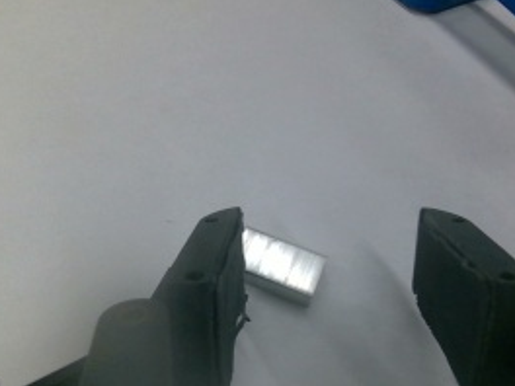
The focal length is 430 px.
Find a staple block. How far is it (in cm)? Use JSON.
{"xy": [285, 266], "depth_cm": 11.4}
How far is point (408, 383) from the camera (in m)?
0.104
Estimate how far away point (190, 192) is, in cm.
13.2
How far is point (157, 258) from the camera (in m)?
0.120
